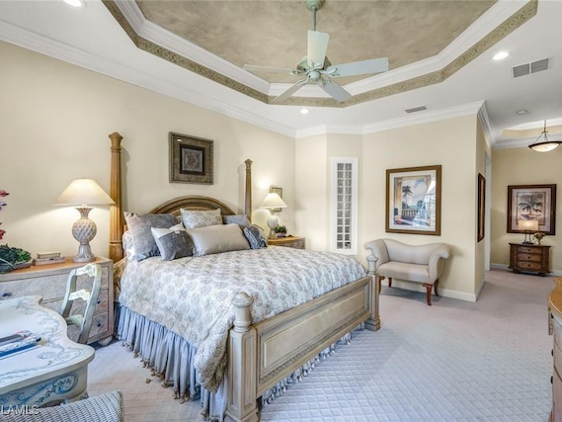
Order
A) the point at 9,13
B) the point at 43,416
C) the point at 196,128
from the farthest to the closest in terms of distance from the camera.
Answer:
the point at 196,128 > the point at 9,13 > the point at 43,416

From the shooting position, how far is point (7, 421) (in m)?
0.77

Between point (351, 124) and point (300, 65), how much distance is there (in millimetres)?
2867

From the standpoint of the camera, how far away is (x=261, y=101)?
13.8ft

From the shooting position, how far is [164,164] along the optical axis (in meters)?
3.68

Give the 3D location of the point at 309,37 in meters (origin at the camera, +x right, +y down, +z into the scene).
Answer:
(0.23, -1.37, 2.16)

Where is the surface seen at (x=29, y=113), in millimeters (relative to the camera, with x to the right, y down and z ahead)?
(-2386, -928, 2664)

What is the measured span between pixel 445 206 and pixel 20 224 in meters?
5.39

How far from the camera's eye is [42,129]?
2.74 metres

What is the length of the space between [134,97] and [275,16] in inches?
76.8

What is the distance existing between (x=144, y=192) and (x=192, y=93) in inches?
59.9

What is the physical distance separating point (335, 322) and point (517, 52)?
3.23m

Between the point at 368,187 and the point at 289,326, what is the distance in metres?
3.78

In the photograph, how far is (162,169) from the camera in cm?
367

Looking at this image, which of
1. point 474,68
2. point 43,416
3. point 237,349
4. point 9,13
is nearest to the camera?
point 43,416

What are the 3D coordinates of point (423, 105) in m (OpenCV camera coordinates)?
(2.17, -1.61, 4.13)

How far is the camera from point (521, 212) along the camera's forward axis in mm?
5920

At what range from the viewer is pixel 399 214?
15.9 ft

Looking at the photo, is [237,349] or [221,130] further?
[221,130]

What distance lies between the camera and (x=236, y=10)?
8.32ft

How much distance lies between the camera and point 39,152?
107 inches

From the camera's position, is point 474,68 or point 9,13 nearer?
point 9,13

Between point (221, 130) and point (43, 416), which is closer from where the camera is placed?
point (43, 416)
